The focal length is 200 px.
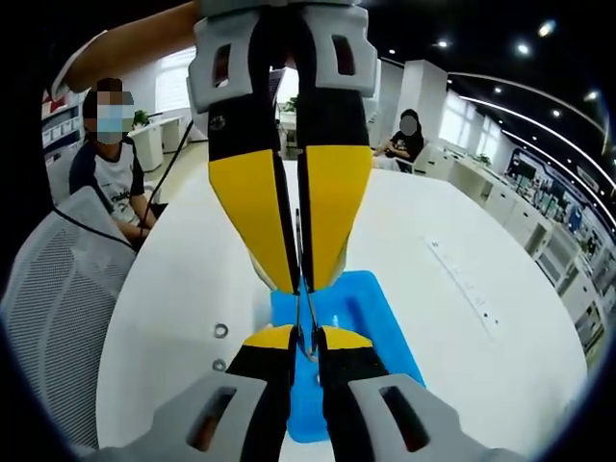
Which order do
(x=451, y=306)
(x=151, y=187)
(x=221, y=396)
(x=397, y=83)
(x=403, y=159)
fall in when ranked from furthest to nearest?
(x=397, y=83)
(x=403, y=159)
(x=151, y=187)
(x=451, y=306)
(x=221, y=396)

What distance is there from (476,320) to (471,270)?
13.9 cm

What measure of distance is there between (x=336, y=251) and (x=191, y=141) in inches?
197.80

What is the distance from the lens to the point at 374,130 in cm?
383.3

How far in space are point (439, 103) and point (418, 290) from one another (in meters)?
4.739

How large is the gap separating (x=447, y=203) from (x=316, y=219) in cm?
76.3

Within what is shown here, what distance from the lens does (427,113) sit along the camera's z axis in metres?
3.148

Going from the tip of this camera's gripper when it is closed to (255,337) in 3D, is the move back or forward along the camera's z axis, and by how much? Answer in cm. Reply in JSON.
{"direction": "back", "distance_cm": 3.9}

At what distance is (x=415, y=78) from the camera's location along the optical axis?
277.3 centimetres

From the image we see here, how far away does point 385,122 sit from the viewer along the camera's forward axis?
3.851 metres

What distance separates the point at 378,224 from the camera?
0.428 m

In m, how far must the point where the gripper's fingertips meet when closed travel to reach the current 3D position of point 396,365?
0.113

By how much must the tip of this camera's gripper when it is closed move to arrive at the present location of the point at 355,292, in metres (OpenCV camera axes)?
(0.054, 0.010, 0.123)

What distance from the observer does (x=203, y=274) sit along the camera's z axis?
26.1 cm

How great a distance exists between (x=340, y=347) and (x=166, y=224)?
1.318ft

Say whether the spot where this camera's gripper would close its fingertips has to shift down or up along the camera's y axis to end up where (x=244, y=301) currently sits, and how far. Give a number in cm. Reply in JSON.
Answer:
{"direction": "down", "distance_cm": 2.1}

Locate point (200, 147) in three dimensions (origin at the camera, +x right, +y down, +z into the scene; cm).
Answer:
(-228.3, -183.9, 352.5)

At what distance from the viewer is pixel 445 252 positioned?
1.240ft

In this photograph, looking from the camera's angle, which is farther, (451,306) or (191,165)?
(191,165)

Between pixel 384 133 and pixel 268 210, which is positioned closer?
pixel 268 210

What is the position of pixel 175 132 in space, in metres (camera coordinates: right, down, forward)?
(-2.620, -2.018, 2.955)

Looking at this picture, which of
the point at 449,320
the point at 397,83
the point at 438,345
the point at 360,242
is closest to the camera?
the point at 438,345

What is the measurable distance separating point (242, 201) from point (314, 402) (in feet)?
0.644

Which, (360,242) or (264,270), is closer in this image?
(264,270)

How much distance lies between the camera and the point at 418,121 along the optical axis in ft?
5.658

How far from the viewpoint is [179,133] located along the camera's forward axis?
3029 millimetres

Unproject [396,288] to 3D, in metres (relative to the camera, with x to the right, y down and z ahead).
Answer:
(0.132, 0.081, 0.288)
